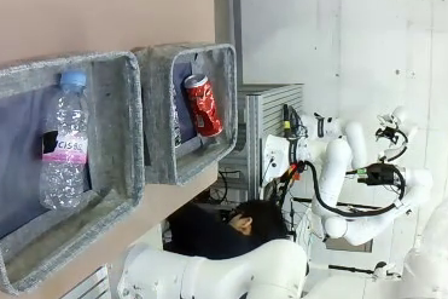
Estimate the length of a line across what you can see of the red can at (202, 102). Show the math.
True size: about 13.2 cm
Edge pixels: (194, 75), (212, 136)
Size in the image = sqrt((212 - 194)^2 + (136 - 75)^2) = 64 px
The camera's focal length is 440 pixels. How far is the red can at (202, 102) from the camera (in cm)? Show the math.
Distance = focal length * true size / size in the image = 440 * 13.2 / 64 = 90.8 cm
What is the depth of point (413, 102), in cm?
313.5
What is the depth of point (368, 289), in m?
0.773
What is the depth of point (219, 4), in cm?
325.3
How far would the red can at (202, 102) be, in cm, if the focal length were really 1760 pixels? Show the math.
Distance = focal length * true size / size in the image = 1760 * 13.2 / 64 = 363.0 cm
